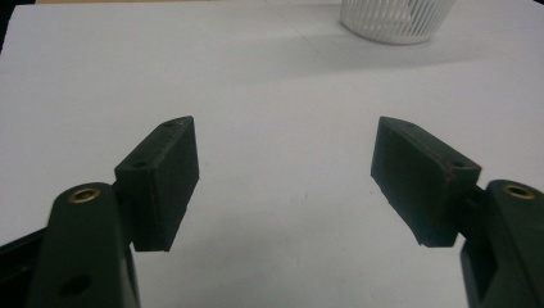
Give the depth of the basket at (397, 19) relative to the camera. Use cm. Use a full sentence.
The basket at (397, 19) is at a depth of 30.4 cm.
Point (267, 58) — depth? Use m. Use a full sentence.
The z-distance from the camera to point (267, 58) is 0.274 m.
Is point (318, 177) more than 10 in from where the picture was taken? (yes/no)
No.
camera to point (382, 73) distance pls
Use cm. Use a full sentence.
Point (382, 73) sits 27.9 cm from the camera.
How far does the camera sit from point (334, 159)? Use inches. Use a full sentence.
Along the camera's viewing axis, point (334, 159) is 7.5 in out.
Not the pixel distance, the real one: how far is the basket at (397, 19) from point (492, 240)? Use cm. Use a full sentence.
The 3D distance between the basket at (397, 19) and point (492, 240) comes to 30.6 cm.
